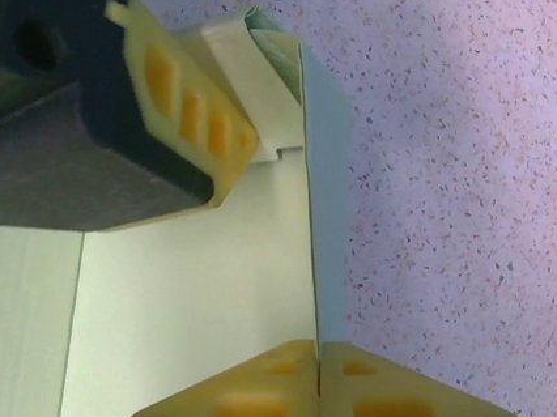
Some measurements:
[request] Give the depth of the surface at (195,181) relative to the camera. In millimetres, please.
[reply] 90 millimetres
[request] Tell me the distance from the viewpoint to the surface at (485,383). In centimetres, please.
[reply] 25.0 centimetres
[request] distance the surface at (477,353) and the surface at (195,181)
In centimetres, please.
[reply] 21.1 centimetres
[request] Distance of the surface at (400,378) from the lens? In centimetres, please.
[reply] 7.6 centimetres
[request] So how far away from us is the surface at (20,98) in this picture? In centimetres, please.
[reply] 6.6 centimetres
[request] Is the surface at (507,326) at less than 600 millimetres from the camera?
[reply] Yep
